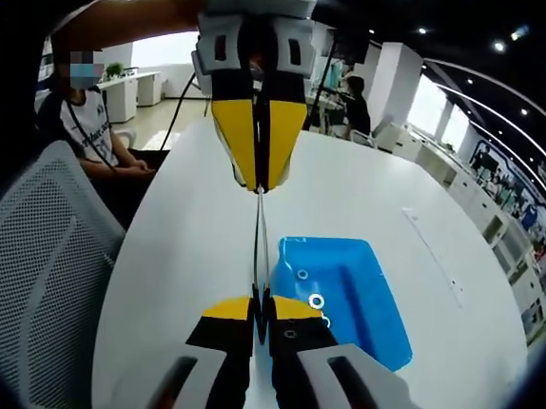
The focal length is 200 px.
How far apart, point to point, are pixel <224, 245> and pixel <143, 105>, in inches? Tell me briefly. Straight-line distance, pixel <224, 245> to pixel <143, 105>: 169.4 in.
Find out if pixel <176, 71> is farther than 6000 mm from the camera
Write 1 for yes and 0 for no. 0
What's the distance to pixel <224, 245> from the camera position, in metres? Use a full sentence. Seen from the camera, pixel <224, 245> lies at a depth of 0.254 m.
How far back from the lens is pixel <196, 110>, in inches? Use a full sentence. Relative to the camera, pixel <196, 110> sits at a depth of 127.4 in.
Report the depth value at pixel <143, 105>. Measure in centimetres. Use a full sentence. The distance from the camera to pixel <143, 105> is 306.8 cm.
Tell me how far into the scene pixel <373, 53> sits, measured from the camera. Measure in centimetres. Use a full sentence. Pixel <373, 53> appears at a camera distance of 319.5 cm.
